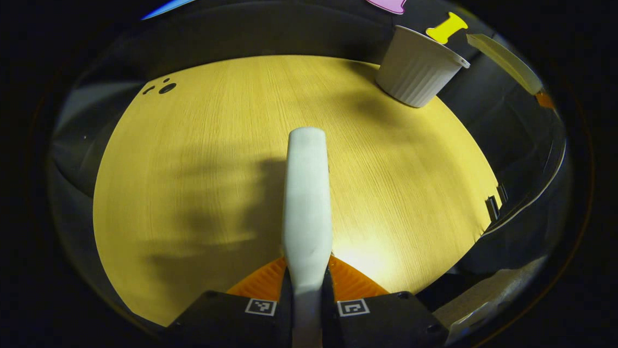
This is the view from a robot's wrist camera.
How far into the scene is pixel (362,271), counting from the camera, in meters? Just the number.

0.167

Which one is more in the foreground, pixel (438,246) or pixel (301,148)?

pixel (301,148)

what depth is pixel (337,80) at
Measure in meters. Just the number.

0.324

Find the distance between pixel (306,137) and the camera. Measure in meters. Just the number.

0.140

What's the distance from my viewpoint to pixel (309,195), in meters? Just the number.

0.116

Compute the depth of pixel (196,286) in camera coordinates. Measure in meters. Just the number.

0.122

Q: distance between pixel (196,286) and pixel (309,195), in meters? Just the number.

0.175

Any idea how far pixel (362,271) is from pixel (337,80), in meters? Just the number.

0.392

